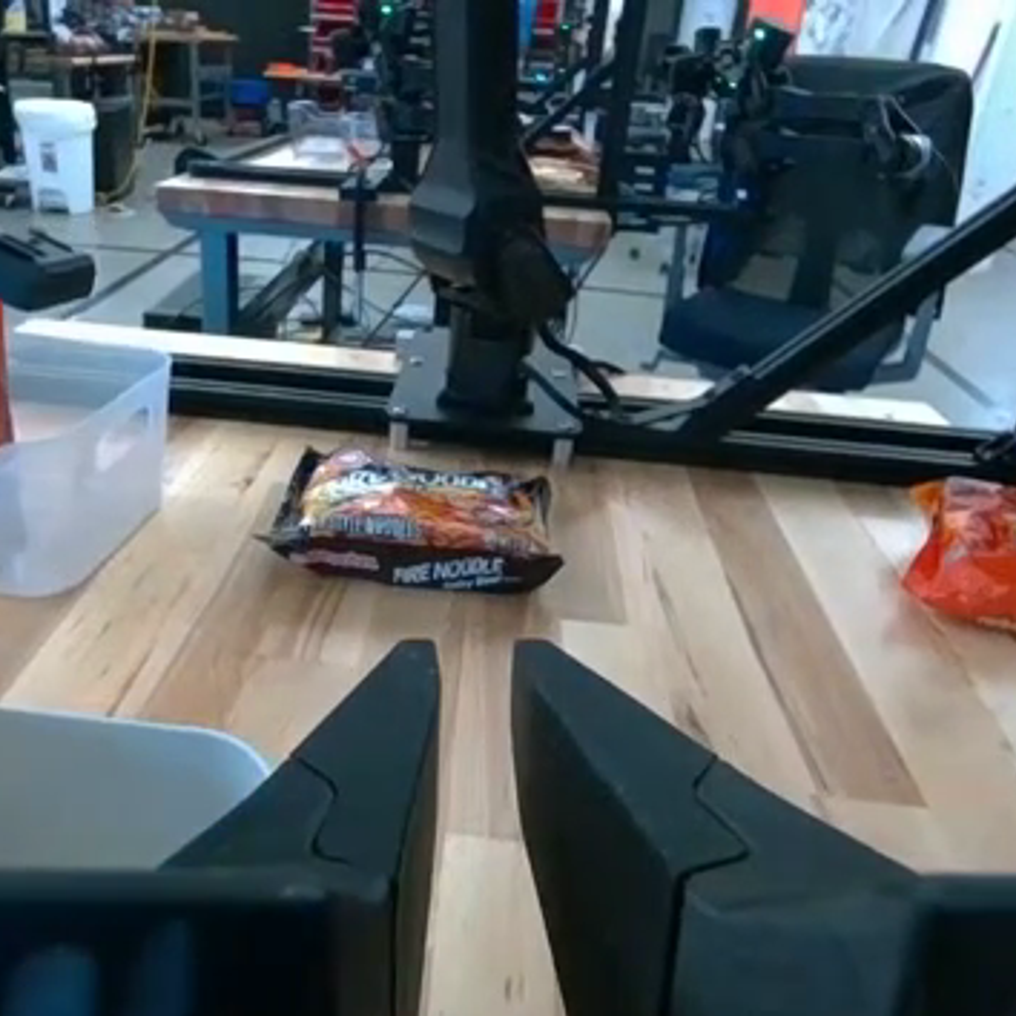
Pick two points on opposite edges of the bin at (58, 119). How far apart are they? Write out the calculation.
Real size ≈ 59.4 cm
Edge pixels: (55, 99), (55, 208)
Size in pixels = 208 − 99 = 109 px
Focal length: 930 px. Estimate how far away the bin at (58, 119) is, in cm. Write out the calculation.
Distance = focal length × real size / size in pixels = 930 × 59.4 / 109 = 506.8 cm
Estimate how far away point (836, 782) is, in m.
0.35
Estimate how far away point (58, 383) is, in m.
0.59
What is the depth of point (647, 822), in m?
0.07
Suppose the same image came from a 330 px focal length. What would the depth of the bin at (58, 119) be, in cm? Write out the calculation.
Distance = focal length × real size / size in pixels = 330 × 59.4 / 109 = 179.8 cm
